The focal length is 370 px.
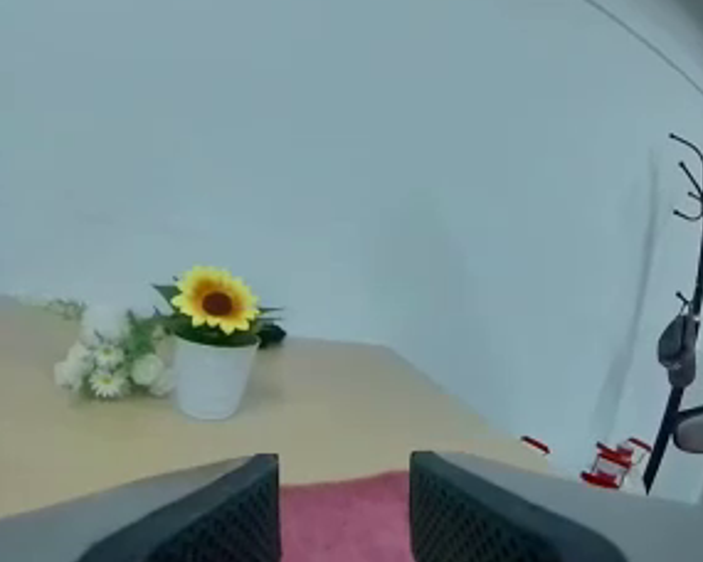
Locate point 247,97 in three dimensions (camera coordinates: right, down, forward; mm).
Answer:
(-250, -448, 830)

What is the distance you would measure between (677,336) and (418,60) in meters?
1.29

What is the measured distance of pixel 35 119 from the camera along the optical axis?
0.68 metres

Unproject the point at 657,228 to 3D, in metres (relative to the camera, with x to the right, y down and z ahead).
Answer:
(1.297, -0.219, 1.327)

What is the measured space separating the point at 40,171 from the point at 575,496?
1.05 metres

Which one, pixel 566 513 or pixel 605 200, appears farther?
pixel 605 200

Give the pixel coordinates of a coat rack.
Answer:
[701,262]

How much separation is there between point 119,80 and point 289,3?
47.3 centimetres

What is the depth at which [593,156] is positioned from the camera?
1.17 m

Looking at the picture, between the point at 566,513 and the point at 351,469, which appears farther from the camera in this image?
the point at 351,469

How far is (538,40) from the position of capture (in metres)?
1.06

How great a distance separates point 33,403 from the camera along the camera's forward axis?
0.33 meters

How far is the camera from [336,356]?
2.709ft

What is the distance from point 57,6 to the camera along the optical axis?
65.3 centimetres

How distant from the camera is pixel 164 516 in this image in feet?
0.23

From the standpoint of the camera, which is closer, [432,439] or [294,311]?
[432,439]

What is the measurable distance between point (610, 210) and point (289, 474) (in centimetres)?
142.3

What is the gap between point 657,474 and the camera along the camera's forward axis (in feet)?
3.90
